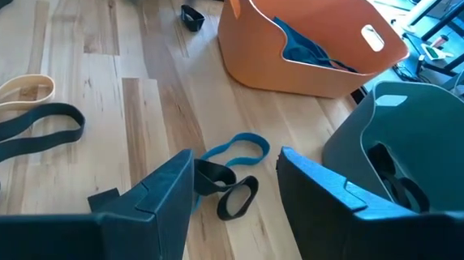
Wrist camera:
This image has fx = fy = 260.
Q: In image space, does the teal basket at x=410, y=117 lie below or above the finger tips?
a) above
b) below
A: a) above
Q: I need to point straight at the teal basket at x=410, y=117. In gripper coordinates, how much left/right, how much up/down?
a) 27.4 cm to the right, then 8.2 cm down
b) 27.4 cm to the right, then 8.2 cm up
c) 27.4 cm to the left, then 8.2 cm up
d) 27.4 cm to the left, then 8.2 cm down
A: a) 27.4 cm to the right, then 8.2 cm down
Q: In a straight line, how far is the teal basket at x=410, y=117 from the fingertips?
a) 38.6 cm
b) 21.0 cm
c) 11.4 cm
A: a) 38.6 cm
